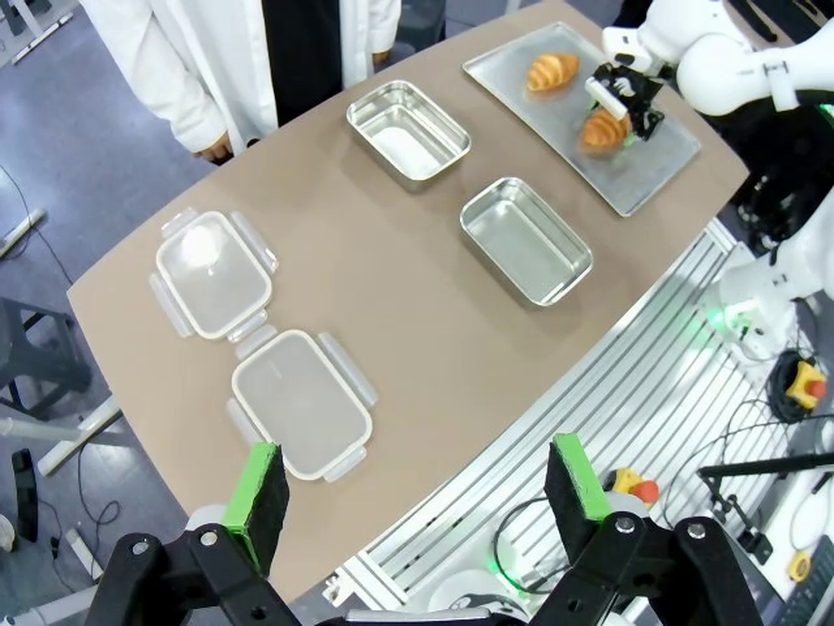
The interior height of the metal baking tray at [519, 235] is 4.9 centimetres.
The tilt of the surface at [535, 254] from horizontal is 3 deg.
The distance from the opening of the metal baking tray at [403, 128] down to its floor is 5.1 centimetres.
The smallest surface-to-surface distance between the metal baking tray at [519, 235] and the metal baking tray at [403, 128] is 6.2 centimetres.
